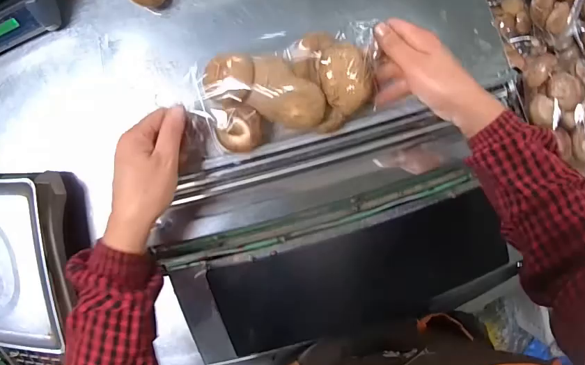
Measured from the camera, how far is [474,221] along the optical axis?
0.679 m

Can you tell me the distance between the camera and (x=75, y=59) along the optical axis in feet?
2.001

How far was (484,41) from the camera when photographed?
0.478 m

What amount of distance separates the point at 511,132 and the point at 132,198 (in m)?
0.345

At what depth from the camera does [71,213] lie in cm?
59.3

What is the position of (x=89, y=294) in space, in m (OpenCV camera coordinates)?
(-0.175, 0.106, 0.335)

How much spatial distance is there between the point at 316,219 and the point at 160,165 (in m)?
0.189

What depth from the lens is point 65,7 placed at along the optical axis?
600 millimetres

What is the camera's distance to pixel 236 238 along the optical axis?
0.482 m

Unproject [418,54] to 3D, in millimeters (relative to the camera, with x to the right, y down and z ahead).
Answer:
(118, -118, 374)

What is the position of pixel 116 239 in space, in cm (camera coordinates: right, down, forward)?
(-15.4, 5.7, 35.4)

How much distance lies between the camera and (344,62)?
0.383 meters

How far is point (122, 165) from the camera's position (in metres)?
0.380

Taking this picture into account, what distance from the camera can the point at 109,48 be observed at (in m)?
0.451
